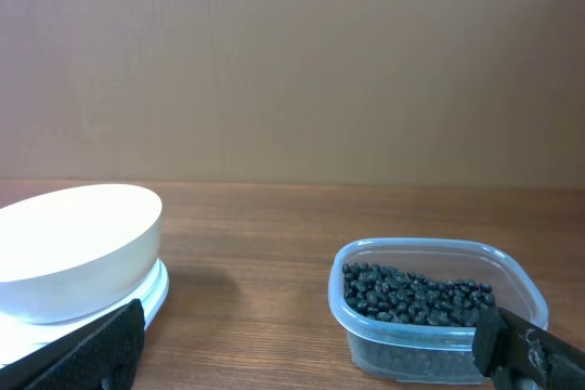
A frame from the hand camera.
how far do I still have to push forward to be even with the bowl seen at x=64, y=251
Approx. 0.240 m.
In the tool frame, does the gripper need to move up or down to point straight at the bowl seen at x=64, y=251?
It's down.
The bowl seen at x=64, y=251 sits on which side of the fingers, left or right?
Should be left.
